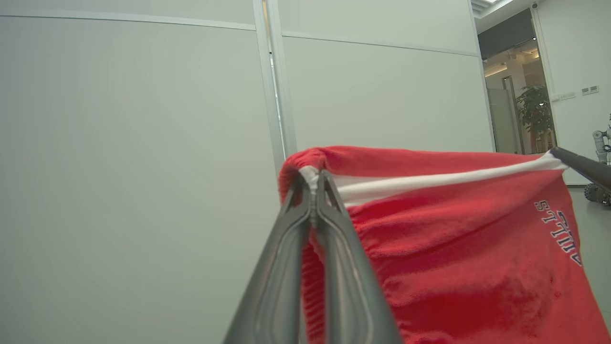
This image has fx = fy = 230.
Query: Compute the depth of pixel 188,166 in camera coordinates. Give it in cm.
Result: 62.1 centimetres.
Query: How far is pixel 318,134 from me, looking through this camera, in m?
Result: 0.791 metres.
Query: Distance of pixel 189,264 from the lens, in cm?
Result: 59.2 centimetres.
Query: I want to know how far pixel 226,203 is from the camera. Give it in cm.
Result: 64.5 centimetres.
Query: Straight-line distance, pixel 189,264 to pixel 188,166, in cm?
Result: 25.5 centimetres.
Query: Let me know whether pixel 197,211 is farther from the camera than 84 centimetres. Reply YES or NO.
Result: NO.
